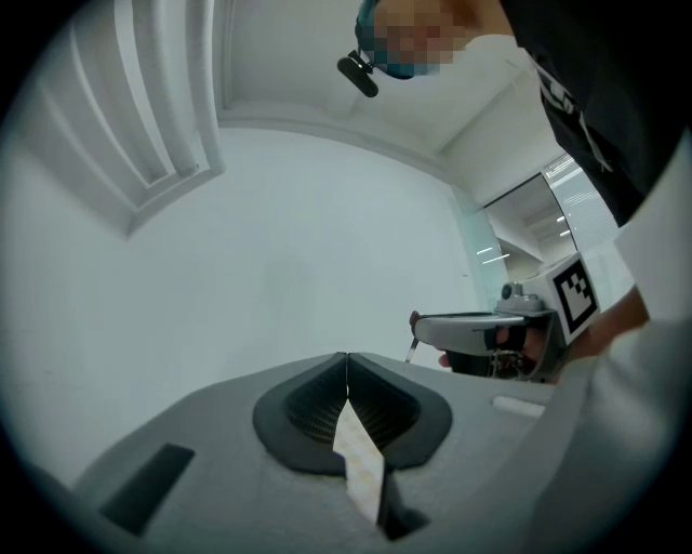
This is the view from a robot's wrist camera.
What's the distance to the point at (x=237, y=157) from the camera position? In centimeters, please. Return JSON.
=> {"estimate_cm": 77.4}
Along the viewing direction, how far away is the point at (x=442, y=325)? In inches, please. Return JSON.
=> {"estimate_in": 5.2}
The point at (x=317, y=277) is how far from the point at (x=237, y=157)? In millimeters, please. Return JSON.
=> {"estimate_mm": 919}
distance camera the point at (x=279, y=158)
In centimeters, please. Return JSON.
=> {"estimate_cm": 87.0}
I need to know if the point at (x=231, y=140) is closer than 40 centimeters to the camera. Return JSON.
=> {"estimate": false}
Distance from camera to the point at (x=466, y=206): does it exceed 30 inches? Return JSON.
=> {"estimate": true}
